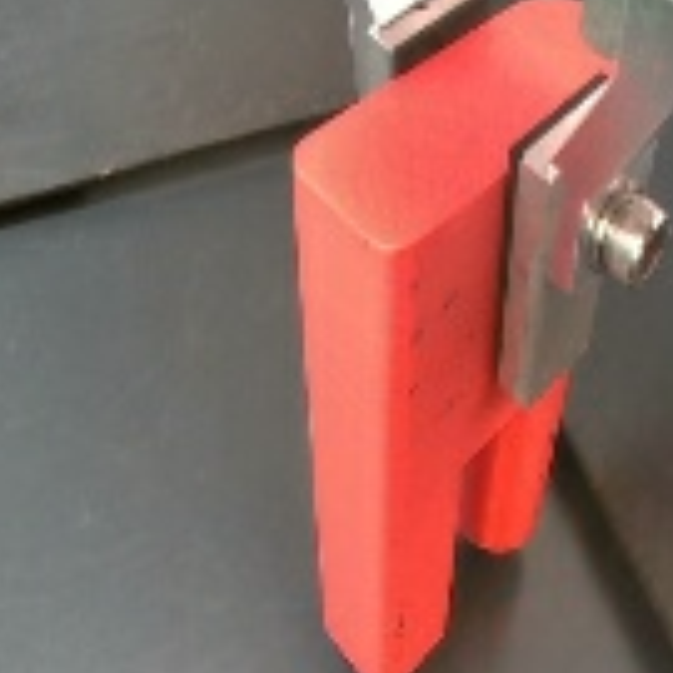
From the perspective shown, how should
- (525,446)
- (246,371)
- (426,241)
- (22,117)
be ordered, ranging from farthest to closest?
(22,117), (246,371), (525,446), (426,241)

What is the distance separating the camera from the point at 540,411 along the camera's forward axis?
0.175 meters

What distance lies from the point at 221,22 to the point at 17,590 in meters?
0.163

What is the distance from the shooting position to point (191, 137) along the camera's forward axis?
0.294m

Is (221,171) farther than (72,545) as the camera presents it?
Yes

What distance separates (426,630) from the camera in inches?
7.13

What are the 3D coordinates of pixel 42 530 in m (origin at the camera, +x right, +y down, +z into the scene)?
(-0.079, 0.040, 0.218)

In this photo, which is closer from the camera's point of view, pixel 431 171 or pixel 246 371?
pixel 431 171

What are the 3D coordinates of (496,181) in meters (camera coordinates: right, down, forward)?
(0.025, -0.018, 0.120)

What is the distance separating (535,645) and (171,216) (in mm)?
169

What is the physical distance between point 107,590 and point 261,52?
159 millimetres

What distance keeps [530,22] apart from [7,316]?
186mm

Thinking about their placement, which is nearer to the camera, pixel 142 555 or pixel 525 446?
pixel 525 446

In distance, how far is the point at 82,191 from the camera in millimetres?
295

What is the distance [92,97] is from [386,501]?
0.620 feet

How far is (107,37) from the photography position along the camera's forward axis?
0.936 ft

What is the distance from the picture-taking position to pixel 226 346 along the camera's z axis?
0.828 ft

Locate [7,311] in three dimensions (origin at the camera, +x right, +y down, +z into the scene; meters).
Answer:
(-0.103, -0.005, 0.263)

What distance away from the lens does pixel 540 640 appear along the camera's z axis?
193 mm

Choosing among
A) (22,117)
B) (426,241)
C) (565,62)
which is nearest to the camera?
(426,241)

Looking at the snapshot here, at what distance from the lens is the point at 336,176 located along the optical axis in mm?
121

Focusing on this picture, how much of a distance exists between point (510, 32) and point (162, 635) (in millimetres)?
136

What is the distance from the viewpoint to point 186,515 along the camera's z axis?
0.219 m
